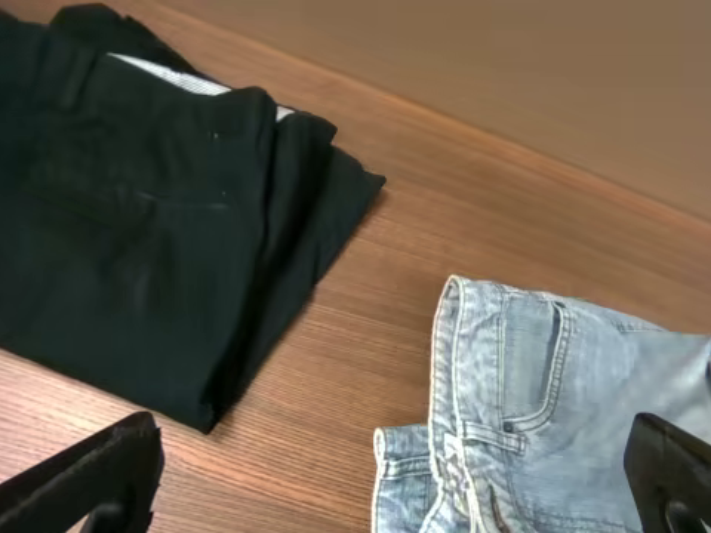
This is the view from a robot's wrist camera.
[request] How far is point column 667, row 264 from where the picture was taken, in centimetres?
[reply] 45.5 cm.
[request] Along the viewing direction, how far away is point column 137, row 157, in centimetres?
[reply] 36.3 cm.
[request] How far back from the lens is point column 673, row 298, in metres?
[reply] 0.438 m.
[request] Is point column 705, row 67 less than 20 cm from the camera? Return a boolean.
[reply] False
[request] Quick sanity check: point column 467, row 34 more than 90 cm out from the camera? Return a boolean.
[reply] False
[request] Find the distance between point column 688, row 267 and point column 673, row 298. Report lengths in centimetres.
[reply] 4.7 cm.
